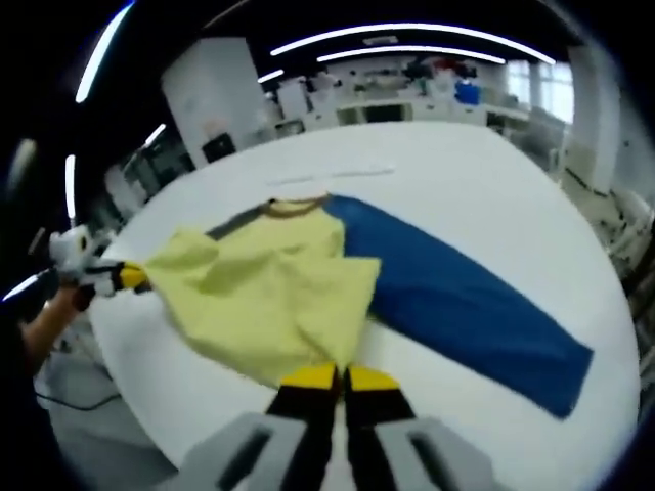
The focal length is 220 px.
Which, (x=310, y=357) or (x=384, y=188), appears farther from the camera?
(x=384, y=188)

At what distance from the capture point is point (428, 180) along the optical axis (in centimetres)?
34.2

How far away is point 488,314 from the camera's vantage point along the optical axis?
16.4cm

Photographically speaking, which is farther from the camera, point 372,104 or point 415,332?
point 372,104

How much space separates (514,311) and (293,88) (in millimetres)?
2590

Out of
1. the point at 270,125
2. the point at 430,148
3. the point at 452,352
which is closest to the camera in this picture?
the point at 452,352

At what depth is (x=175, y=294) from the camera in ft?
0.728

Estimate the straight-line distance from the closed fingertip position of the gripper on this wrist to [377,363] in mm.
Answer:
55

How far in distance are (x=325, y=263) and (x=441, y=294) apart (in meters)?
0.119

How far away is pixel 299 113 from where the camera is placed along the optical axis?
6.364 feet

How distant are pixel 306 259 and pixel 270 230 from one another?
0.481ft

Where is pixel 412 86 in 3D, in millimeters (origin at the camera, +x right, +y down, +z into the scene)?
(1613, -3744, 3151)

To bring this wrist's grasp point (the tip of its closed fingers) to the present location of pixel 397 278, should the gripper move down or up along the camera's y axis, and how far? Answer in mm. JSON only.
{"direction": "up", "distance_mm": 40}

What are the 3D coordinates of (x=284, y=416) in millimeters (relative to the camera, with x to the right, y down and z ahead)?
(-19, 56, 63)

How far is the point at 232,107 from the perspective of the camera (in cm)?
199.4

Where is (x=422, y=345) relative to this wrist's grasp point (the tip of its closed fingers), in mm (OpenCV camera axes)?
(64, 15, 41)

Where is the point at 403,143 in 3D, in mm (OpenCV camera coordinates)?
(183, -328, 498)

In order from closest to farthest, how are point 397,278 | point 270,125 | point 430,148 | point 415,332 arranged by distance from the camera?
point 415,332, point 397,278, point 430,148, point 270,125

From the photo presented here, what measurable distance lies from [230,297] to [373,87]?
4359 millimetres

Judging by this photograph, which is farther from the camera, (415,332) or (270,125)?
(270,125)

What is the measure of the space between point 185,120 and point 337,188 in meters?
3.223

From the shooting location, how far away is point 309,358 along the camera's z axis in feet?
0.508

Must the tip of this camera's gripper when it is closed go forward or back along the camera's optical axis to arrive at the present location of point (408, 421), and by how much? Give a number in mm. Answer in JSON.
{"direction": "back", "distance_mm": 69}

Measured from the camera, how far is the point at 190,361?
20.3 centimetres

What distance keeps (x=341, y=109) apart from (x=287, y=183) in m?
2.123

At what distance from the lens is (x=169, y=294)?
0.221 m

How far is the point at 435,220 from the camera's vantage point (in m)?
0.268
